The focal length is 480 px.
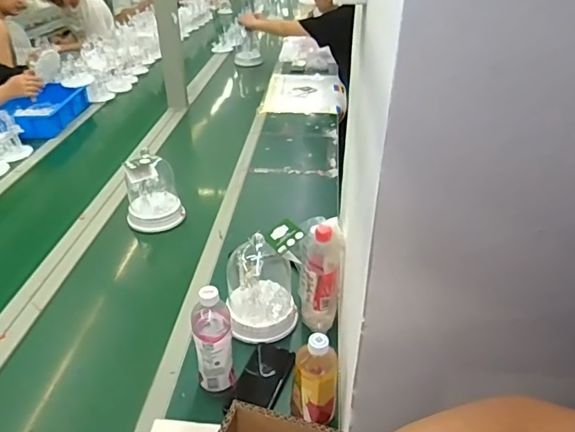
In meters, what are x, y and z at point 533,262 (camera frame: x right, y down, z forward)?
(0.261, 0.050, 0.508)

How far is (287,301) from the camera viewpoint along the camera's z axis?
1.001 metres

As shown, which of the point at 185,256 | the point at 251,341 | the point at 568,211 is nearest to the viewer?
the point at 568,211

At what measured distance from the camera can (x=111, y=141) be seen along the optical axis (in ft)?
7.424

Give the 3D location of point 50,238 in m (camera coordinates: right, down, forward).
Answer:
(-0.701, 0.067, 1.413)

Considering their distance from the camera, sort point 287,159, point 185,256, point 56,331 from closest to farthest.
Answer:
point 56,331
point 185,256
point 287,159

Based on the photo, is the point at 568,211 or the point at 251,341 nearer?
the point at 568,211

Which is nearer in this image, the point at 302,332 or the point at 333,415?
the point at 333,415

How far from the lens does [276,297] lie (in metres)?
1.002

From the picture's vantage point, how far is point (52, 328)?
1049 mm

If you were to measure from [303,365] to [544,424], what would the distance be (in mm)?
443

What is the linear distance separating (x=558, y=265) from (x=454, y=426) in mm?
256

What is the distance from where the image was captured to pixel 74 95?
1.999 m

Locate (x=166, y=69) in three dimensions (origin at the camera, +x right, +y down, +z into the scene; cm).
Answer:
(-49.4, -59.3, 198.3)

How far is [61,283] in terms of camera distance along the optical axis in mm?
1116

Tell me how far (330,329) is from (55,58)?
1.596 metres

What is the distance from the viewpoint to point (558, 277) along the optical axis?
50.4cm

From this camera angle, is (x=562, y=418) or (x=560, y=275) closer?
(x=562, y=418)

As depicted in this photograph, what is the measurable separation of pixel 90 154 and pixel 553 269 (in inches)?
78.11

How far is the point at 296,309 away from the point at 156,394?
1.052 feet

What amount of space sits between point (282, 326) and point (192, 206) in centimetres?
55.7

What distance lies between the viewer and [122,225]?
4.328ft

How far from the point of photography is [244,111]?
2.211 meters
